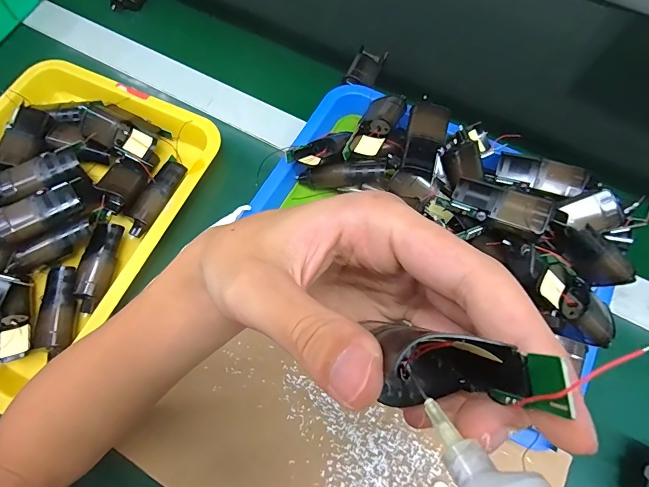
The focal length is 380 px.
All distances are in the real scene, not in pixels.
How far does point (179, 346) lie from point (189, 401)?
0.514ft

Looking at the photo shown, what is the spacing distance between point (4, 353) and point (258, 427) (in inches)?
9.47

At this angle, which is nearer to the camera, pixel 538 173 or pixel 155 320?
pixel 155 320

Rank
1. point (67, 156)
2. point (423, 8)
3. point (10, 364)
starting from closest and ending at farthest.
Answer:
point (10, 364) → point (67, 156) → point (423, 8)

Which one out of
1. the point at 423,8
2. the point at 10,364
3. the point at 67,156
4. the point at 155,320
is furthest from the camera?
the point at 423,8

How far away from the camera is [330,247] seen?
13.9 cm

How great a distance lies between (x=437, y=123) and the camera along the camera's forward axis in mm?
381

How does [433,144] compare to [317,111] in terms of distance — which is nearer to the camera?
[433,144]

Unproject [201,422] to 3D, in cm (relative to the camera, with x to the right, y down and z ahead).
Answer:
(-10.9, 15.8, 33.0)

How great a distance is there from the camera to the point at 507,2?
2.913 feet

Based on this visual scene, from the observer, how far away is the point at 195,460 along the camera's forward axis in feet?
1.052

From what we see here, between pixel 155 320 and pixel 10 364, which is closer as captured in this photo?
pixel 155 320

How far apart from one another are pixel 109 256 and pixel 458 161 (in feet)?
1.146

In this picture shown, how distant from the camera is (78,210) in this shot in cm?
36.5

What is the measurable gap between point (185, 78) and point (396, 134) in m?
0.272

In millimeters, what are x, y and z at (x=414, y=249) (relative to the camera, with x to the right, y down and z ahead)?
(28, 2, 123)

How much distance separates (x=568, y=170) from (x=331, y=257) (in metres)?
0.346

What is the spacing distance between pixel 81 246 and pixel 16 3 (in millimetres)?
377

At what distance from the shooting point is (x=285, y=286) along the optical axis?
12.3 cm

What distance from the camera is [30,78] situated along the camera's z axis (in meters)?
0.426

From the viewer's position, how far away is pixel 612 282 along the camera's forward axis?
0.362 metres

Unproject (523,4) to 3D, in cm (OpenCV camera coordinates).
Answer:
(43.3, -52.5, 88.1)

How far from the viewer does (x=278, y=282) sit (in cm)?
12.3
